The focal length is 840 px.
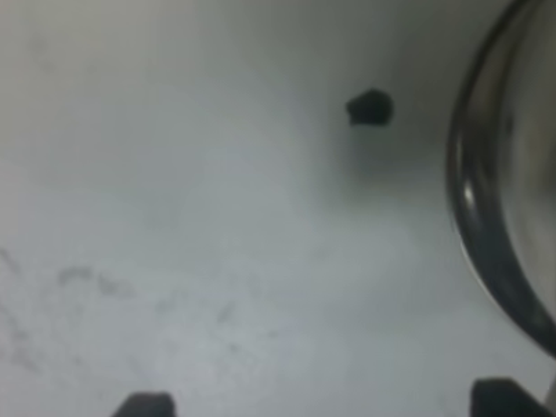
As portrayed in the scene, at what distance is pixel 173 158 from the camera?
0.181 m

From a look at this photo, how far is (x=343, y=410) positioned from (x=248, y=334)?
0.027 m

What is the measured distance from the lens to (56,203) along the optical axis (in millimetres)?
189

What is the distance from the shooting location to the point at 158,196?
18.3cm

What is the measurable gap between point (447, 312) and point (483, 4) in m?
0.063

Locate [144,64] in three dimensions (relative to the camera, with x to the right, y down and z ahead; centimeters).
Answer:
(-2.8, -3.0, 17.7)

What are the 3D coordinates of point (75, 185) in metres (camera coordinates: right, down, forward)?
(-0.045, -0.005, 0.187)

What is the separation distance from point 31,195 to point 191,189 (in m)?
0.037

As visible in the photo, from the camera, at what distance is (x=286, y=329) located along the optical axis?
185mm

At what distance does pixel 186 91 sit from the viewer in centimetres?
17.7

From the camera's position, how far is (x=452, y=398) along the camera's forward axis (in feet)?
0.597

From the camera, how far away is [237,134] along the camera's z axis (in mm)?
177

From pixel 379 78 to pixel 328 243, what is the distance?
0.036m

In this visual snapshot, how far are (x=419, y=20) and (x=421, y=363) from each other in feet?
0.237

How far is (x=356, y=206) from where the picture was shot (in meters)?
0.176

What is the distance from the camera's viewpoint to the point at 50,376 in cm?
19.9

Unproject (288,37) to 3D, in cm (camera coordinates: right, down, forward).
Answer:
(0.2, -3.4, 17.0)

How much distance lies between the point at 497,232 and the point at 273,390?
0.202ft
